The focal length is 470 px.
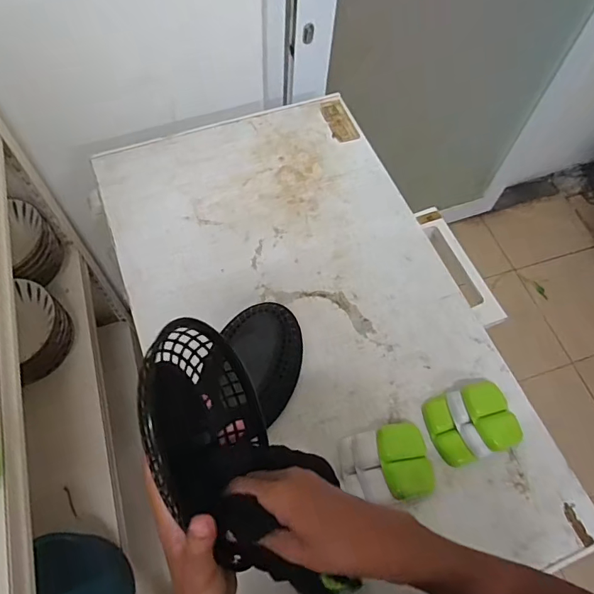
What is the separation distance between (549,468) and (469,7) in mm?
1080

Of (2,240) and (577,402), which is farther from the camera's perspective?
(577,402)

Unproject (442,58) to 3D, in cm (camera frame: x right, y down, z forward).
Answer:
(39.2, -64.2, 126.7)

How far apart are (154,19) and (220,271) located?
1.745 feet

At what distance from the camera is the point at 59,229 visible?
1.043 meters

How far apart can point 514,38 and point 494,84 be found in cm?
14.5

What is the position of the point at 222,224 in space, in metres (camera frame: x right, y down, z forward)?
(-0.130, -0.127, 0.816)

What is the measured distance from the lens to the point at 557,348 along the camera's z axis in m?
1.643

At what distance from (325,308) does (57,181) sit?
0.716 metres

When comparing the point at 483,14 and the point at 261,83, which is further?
the point at 483,14

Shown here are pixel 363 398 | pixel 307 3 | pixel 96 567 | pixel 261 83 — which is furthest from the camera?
pixel 261 83

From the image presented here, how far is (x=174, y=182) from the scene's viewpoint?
844 millimetres

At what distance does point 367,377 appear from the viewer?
699 millimetres

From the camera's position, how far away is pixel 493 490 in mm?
637

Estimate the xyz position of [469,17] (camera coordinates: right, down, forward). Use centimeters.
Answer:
(43.2, -69.9, 117.5)

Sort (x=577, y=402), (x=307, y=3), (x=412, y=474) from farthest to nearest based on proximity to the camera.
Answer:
(x=577, y=402) > (x=307, y=3) > (x=412, y=474)

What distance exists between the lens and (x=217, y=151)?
2.879 feet

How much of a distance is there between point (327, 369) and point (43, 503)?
574mm

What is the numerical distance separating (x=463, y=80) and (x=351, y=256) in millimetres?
866

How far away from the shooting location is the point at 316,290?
30.21 inches

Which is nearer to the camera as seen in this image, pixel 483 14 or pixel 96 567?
pixel 96 567

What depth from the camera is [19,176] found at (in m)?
0.957

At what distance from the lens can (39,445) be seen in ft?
2.878
